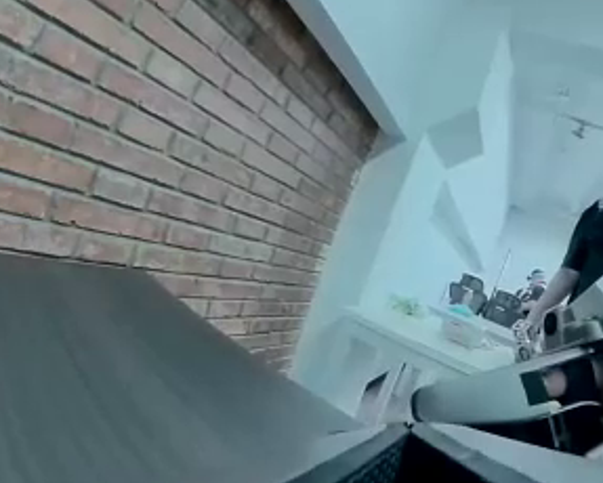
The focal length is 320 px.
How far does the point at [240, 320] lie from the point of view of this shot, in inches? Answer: 39.3
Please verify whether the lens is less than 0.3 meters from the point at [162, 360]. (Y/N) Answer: N.
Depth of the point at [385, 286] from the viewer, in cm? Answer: 128.1
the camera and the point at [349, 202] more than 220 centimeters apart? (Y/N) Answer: N.
